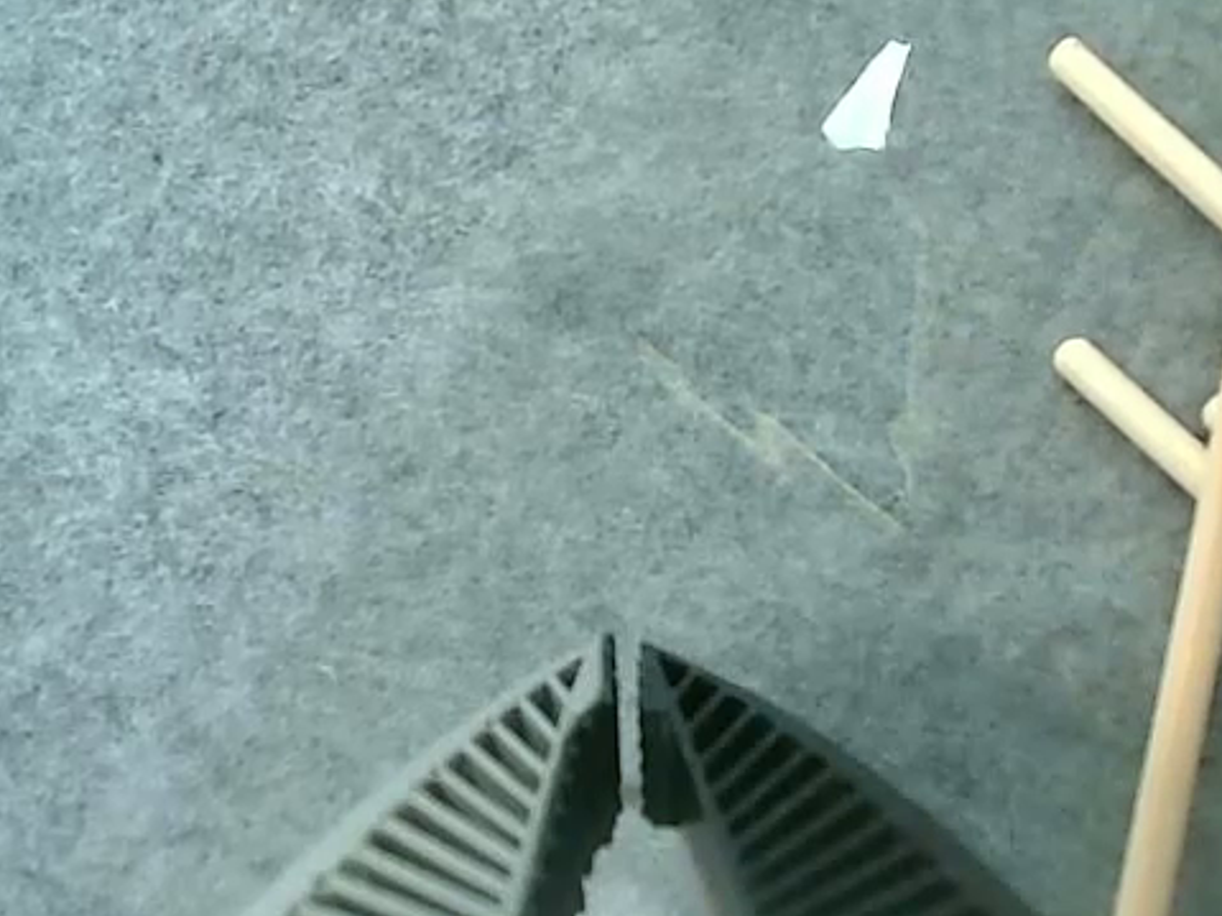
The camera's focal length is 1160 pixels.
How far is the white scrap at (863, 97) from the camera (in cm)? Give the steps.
Actual size ≈ 1.3 cm
Edges: (850, 150), (875, 54)
Size in the image = √((875 − 850)² + (150 − 54)²) = 99 px
Depth = focal length × actual size / size in the image = 1160 × 1.3 / 99 = 15.2 cm
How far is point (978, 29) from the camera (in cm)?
15.1
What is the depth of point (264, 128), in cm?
16.3
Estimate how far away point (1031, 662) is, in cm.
14.0
